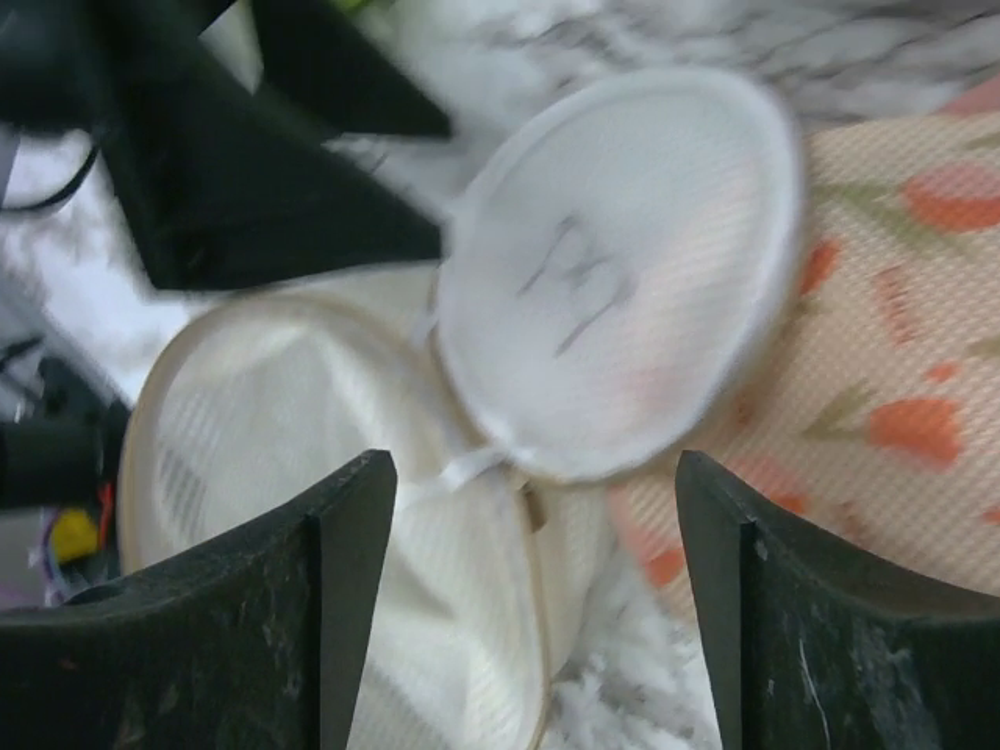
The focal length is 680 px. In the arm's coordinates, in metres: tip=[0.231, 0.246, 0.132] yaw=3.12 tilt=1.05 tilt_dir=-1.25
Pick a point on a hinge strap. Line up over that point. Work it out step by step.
Hinge strap: at (471, 466)
Where the gripper would land: (651, 453)
Gap right in the picture ~ -0.069 m
Gap up in the picture ~ -0.004 m
Picture right, in the arm's axes = (cos(yaw), sin(yaw)) = (cos(3.12), sin(3.12)) = (-1.000, 0.022)
Picture up, in the arm's axes = (-sin(yaw), cos(yaw)) = (-0.022, -1.000)
Move = gap right * picture right + gap up * picture up = -0.069 * (-1.000, 0.022) + (-0.004) * (-0.022, -1.000) = (0.069, 0.002) m
Goal = tip + move = (0.231, 0.246) + (0.069, 0.002) = (0.300, 0.248) m
Distance to move = sqrt(0.069**2 + 0.002**2) = 0.069 m
Lined up to begin with (within 0.02 m)? 0.069 >= 0.02, so no
